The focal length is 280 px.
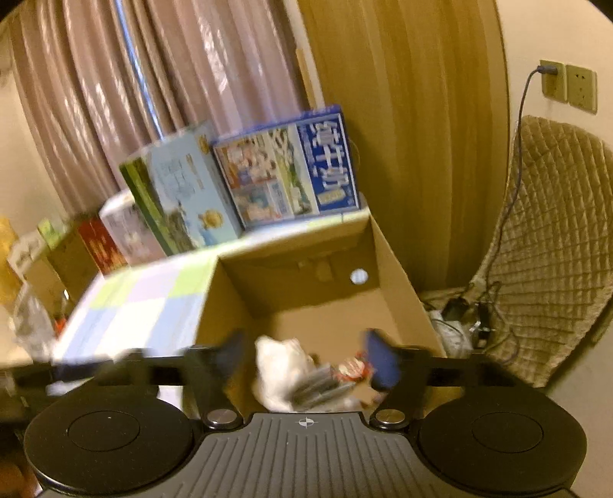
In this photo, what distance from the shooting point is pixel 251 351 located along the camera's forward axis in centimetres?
38.6

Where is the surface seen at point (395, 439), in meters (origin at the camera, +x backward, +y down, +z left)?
(-0.050, 0.036, -0.019)

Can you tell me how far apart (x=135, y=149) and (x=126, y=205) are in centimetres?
108.5

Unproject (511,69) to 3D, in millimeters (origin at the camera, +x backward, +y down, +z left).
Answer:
(-454, -496, -523)

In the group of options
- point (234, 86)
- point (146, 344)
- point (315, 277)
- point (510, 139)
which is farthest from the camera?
point (234, 86)

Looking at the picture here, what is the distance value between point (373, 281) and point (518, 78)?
0.649 m

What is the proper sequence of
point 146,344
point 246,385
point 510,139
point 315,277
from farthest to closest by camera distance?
point 510,139
point 146,344
point 315,277
point 246,385

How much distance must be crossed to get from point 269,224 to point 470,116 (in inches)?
22.81

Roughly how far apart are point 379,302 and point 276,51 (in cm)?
129.0

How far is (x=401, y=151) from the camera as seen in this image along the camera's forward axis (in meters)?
0.631

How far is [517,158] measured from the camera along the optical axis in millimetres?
511

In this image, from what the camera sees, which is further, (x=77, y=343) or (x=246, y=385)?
(x=77, y=343)

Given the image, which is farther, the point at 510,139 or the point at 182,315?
the point at 510,139

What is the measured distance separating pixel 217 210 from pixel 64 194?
1786 mm

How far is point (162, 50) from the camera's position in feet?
3.358

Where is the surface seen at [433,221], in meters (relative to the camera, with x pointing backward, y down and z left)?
(-0.755, -0.124, -0.366)

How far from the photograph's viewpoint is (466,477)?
0.035 m

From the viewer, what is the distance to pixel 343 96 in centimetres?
55.3

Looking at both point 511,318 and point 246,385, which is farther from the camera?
point 511,318

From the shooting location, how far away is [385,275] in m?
0.353

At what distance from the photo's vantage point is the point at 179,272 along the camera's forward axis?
2.013 feet

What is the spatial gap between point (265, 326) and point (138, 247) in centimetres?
44.6

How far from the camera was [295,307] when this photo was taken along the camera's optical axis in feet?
1.426
